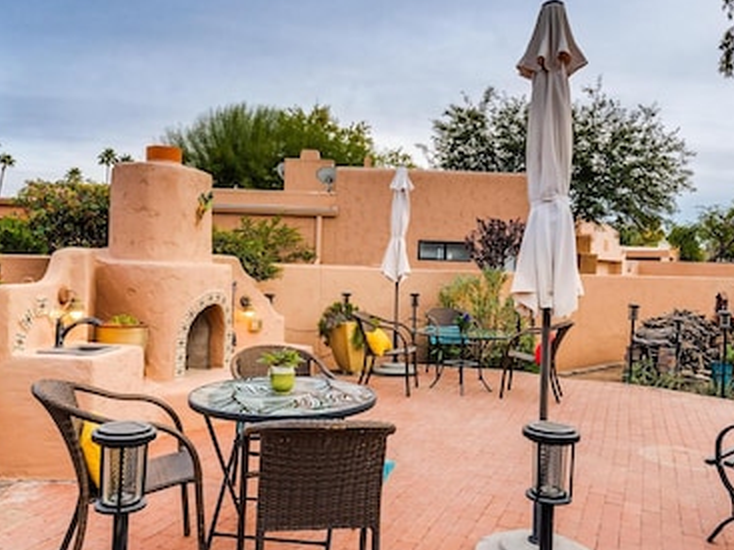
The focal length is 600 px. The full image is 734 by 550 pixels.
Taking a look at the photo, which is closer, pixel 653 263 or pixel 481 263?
pixel 481 263

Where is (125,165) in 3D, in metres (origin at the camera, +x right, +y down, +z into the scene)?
(-2.63, -1.20, 6.47)

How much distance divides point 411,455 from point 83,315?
11.3ft

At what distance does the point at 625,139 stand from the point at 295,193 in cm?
1129

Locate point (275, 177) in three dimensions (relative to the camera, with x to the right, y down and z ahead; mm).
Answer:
(-4409, -4711, 28595)

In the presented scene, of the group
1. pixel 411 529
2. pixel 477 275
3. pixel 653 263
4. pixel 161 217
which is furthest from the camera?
pixel 653 263

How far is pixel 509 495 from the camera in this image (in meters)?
4.59

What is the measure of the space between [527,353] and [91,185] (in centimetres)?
760

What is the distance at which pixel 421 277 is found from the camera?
1092 cm

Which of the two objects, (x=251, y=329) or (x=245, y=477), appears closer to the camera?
(x=245, y=477)

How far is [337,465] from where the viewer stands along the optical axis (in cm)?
280

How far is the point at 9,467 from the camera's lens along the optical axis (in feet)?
15.3

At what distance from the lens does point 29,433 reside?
4.67m

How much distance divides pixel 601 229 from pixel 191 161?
18.8 m

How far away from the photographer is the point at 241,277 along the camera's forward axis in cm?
818

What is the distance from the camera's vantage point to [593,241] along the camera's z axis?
18.5 meters

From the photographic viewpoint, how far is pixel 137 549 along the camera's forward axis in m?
3.56

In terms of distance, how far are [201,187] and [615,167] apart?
16787 millimetres

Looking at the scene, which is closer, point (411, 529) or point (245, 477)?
point (245, 477)

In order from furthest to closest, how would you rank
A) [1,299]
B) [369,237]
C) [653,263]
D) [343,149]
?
[343,149] > [653,263] > [369,237] > [1,299]

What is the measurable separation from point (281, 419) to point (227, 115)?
28.5 metres

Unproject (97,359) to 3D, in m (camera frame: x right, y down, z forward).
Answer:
(-2.10, 0.65, 4.68)

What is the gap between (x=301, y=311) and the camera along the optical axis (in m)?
10.5
